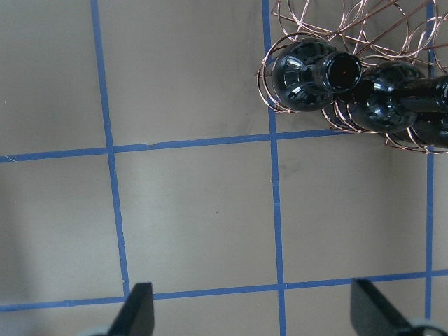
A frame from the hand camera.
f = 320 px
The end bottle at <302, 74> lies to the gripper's right.
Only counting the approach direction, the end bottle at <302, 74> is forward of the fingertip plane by 15 cm.
